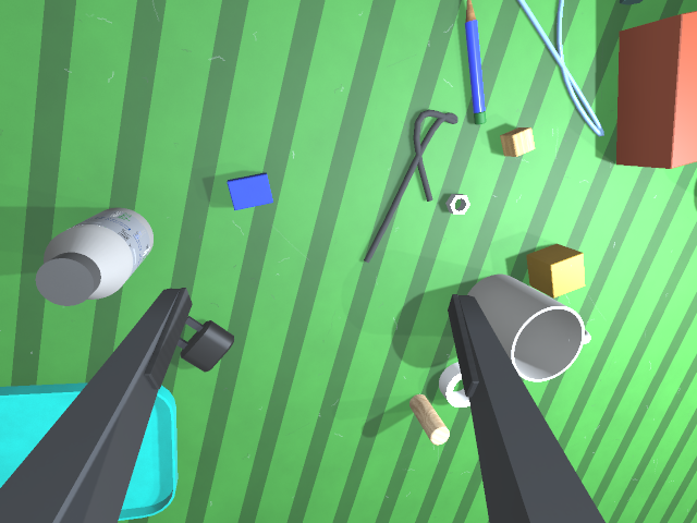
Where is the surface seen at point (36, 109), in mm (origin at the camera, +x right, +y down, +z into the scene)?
(-237, -115, 304)

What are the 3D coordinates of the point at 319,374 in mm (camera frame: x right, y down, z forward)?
(-31, 121, 430)

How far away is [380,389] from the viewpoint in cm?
45.5

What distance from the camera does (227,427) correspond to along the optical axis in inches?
16.64

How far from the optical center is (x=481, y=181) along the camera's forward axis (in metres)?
0.409

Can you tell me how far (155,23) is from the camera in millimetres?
306

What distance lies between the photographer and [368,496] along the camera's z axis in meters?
0.498

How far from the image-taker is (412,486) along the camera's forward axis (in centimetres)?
51.1

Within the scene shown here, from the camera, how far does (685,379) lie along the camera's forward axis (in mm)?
577

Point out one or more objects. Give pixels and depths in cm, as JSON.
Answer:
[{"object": "block", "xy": [249, 191], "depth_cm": 34.1}, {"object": "bottle", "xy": [94, 257], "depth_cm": 25.2}, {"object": "pen", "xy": [475, 64], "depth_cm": 36.3}, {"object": "nut", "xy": [463, 204], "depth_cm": 40.6}, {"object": "cube", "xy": [517, 142], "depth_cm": 38.3}, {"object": "charger", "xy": [205, 344], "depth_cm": 36.7}]

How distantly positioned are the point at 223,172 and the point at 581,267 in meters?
0.371

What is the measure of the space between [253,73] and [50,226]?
0.208 m

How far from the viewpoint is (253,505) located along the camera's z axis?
0.460 meters

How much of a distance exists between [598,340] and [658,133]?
259mm

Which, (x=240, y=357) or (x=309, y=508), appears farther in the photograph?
(x=309, y=508)

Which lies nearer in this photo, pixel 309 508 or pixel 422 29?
pixel 422 29

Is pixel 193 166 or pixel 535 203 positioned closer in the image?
pixel 193 166

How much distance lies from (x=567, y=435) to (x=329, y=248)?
43.9 centimetres
